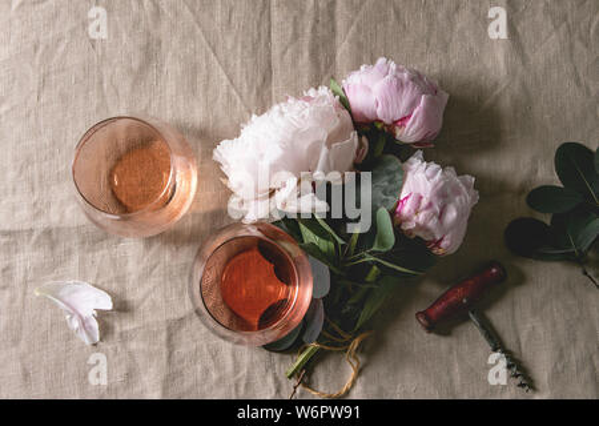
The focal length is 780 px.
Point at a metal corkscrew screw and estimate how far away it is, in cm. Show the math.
Position in the image: (465, 305)
Opposite edges: (453, 286), (531, 389)
Size in the image = √((531 - 453)² + (389 - 286)²) = 129 px
Physical size ≈ 10.5 cm
Depth = focal length × physical size / size in the image = 780 × 10.5 / 129 = 63.5 cm
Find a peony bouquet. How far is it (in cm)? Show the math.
Position in the image: (352, 197)
Opposite edges: (333, 394), (362, 67)
Size in the image = √((362 - 333)² + (394 - 67)²) = 328 px
Physical size ≈ 24.5 cm
Depth = focal length × physical size / size in the image = 780 × 24.5 / 328 = 58.3 cm
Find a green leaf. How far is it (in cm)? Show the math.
Position in the image: (534, 240)
Opposite edges: (506, 228), (570, 258)
Size in the image = √((570 - 506)² + (258 - 228)²) = 71 px
Physical size ≈ 5.8 cm
Depth = focal length × physical size / size in the image = 780 × 5.8 / 71 = 63.7 cm
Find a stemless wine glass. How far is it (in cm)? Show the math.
Position in the image: (135, 176)
Opposite edges: (76, 147), (191, 203)
Size in the image = √((191 - 76)² + (203 - 147)²) = 128 px
Physical size ≈ 10.1 cm
Depth = focal length × physical size / size in the image = 780 × 10.1 / 128 = 61.5 cm
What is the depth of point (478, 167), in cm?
65.1
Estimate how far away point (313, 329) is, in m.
0.621
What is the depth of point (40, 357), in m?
0.643
